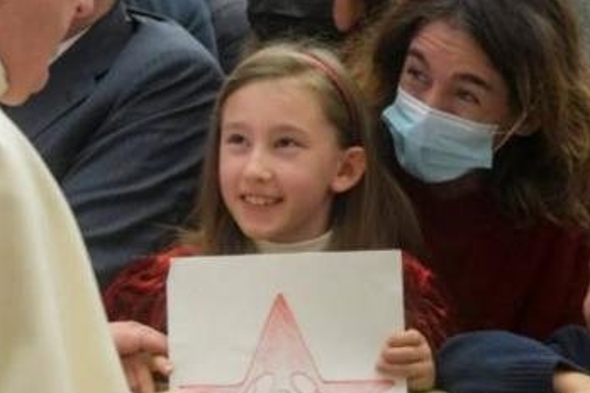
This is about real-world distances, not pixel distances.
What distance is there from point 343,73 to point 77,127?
21.1 inches

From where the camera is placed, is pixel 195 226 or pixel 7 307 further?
pixel 195 226

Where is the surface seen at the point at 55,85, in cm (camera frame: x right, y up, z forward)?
(-46, 21, 395)

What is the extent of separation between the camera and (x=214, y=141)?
3.62m

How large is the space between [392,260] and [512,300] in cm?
60

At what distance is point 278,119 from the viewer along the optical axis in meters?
3.55

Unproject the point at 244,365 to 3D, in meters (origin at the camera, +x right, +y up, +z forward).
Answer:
(-0.08, -0.27, 3.28)

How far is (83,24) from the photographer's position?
397 cm

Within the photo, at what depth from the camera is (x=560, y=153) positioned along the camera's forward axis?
149 inches

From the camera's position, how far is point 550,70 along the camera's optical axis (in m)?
3.78

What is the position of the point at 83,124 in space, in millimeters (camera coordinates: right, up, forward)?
(-394, 135, 3885)

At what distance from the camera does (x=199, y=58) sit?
3.99 metres

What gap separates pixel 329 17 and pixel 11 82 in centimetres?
167

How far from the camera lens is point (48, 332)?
8.43 ft

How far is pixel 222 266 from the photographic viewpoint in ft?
10.7

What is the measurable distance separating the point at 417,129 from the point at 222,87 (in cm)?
36

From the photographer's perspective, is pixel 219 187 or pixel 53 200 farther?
pixel 219 187

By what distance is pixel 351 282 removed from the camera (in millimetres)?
3256

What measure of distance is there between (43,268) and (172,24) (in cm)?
160

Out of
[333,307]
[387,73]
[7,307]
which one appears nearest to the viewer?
[7,307]

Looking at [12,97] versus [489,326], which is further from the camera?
[489,326]

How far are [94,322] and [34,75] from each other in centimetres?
37

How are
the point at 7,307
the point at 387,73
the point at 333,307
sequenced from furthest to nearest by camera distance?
the point at 387,73 → the point at 333,307 → the point at 7,307
